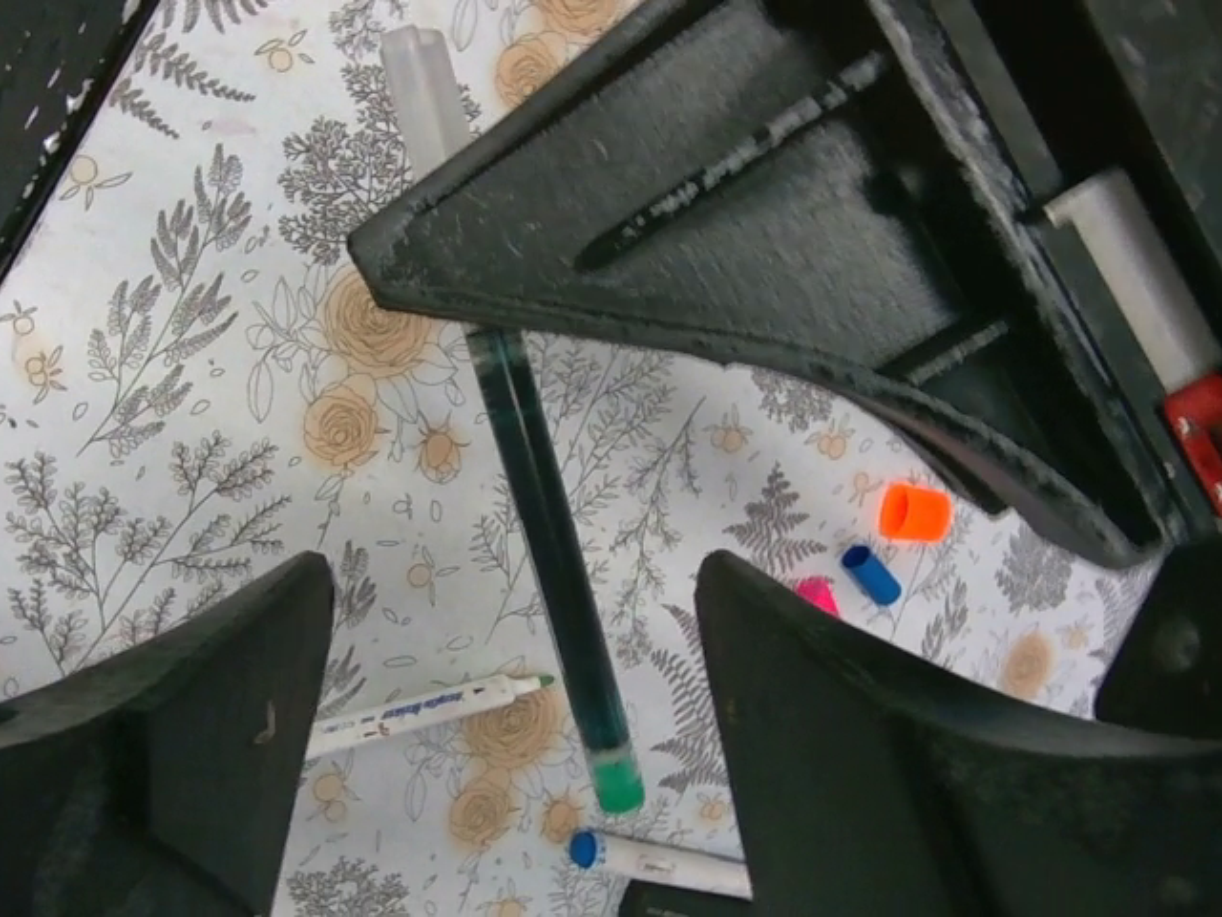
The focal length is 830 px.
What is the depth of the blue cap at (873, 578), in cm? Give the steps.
Physical size ≈ 3.3 cm
Endpoints: (848, 549), (893, 601)
Size in pixels = √((893 − 848)² + (601 − 549)²) = 69 px
Depth = focal length × physical size ÷ size in pixels = 830 × 3.3 ÷ 69 = 39.7 cm
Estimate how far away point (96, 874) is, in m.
0.06
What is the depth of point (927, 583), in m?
0.42
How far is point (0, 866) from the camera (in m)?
0.06
